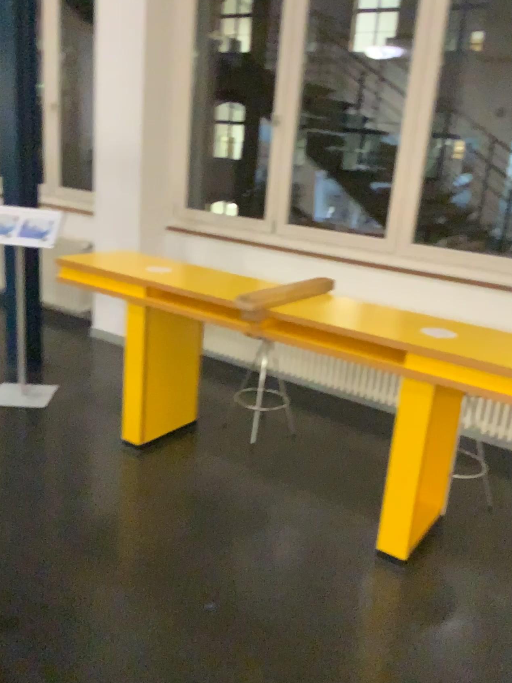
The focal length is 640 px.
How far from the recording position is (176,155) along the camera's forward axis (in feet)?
15.0

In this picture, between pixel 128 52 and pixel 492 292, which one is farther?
pixel 128 52

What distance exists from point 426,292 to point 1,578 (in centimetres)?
267

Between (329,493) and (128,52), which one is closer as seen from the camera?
(329,493)

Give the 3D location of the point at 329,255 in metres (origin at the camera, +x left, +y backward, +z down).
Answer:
(-0.47, -4.07, -0.55)

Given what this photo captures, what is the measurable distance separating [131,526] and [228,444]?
2.91 feet

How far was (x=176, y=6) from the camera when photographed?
4.32m

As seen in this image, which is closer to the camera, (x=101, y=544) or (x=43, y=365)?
(x=101, y=544)

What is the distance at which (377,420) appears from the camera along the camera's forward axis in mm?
3815

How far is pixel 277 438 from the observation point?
348cm

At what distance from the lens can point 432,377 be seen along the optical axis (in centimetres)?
223

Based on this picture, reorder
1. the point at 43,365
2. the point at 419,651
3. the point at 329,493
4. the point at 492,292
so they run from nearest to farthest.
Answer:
the point at 419,651 < the point at 329,493 < the point at 492,292 < the point at 43,365

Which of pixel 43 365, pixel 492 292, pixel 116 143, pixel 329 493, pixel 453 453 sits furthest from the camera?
pixel 116 143

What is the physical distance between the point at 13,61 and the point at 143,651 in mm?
3263

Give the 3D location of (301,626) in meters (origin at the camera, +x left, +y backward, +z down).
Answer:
(-0.15, -2.10, 0.94)

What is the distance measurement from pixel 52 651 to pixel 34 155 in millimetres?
2909

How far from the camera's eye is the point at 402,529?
96.4 inches

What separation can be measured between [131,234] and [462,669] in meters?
3.55

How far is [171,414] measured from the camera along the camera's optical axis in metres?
3.34

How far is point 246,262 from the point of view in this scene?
14.5ft

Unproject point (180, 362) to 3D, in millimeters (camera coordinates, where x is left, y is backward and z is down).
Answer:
(396, -3318, 109)

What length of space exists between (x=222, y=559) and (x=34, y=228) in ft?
6.50

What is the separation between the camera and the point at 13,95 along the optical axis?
12.2 feet
